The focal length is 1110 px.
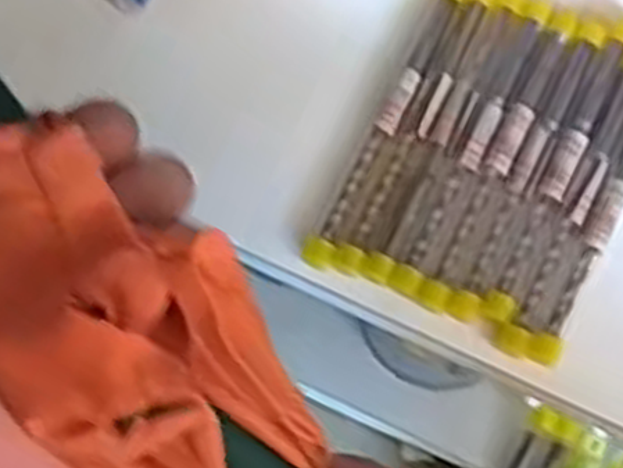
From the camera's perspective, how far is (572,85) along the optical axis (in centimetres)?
51.6

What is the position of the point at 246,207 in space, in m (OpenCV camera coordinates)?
(-0.029, -0.012, 0.501)

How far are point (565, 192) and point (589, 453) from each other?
11.98 inches

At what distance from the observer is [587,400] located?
476 mm

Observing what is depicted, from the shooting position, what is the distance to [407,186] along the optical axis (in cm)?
50.7

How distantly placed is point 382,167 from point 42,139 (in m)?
0.256

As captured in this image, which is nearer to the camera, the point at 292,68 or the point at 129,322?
the point at 129,322

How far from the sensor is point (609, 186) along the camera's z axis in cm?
50.2

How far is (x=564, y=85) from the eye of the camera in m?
0.517

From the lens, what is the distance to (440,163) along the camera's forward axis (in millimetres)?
508

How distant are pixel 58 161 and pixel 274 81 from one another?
0.851 ft

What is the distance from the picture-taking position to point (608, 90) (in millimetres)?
515

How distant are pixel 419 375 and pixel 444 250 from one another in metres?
0.279

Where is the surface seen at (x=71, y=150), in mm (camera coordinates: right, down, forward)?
(-59, -21, 275)

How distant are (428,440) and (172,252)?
1.699ft

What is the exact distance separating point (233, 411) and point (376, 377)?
0.484 meters

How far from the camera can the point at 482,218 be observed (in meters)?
0.501

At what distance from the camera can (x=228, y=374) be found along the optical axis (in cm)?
28.2

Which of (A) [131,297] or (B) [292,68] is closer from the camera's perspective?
(A) [131,297]

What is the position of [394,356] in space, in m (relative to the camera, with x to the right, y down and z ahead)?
(0.057, 0.084, 0.760)

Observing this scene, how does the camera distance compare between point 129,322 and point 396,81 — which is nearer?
point 129,322
